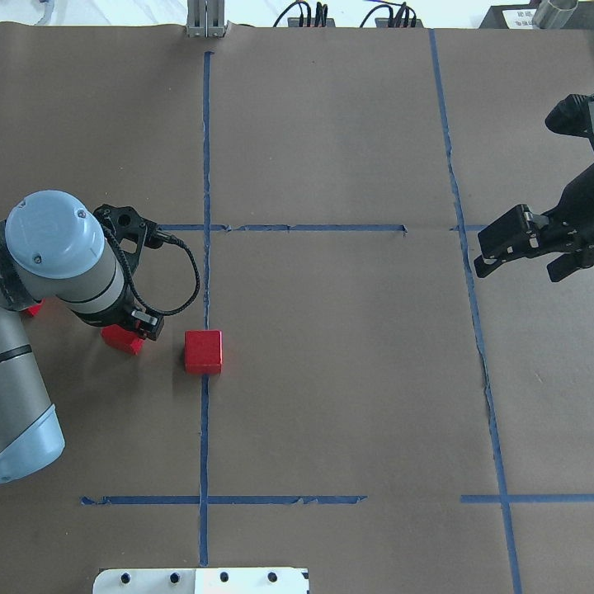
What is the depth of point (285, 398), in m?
0.804
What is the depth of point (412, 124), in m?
0.972
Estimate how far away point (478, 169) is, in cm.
93.9
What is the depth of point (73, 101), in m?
0.980
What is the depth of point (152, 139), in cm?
95.2
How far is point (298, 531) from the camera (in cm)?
74.1
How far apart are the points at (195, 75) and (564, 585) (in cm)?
92.5
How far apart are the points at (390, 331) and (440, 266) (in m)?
0.136
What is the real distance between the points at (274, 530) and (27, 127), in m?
0.738
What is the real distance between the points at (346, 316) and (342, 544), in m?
0.311
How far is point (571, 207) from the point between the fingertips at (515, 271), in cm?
12.8
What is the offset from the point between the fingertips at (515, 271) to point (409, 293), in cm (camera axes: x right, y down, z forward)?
-3.9, 2.2, 23.1
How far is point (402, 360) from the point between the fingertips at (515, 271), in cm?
23.6
